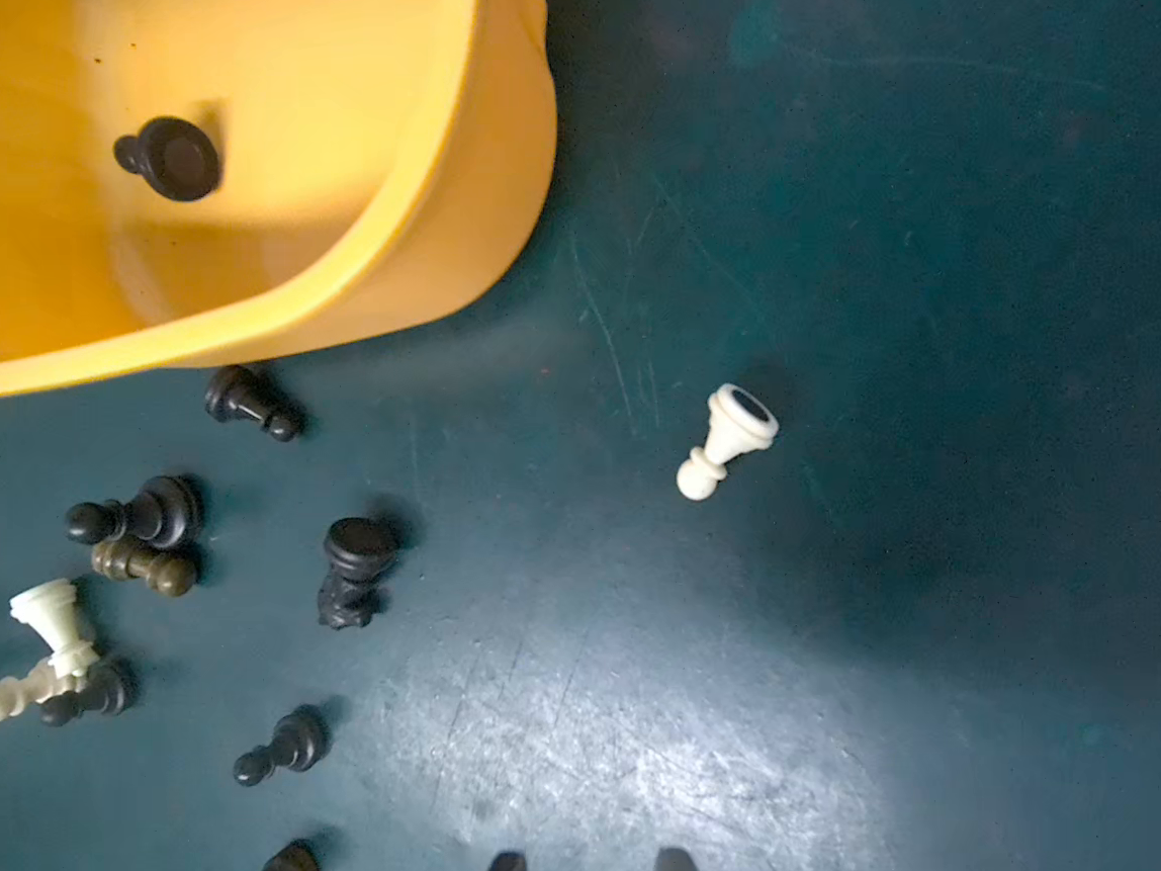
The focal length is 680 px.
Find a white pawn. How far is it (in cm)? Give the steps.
Location: (742, 422)
Endpoints: (677, 474), (759, 403)
Span in pixels = sqrt((759 - 677)^2 + (474 - 403)^2) = 108 px
Actual span: about 2.4 cm
Depth = focal length * actual span / span in pixels = 680 * 2.4 / 108 = 15.1 cm
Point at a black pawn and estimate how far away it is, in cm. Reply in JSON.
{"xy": [163, 514], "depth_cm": 20.1}
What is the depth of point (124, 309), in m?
0.195
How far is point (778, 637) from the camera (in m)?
0.157
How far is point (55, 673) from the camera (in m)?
0.219
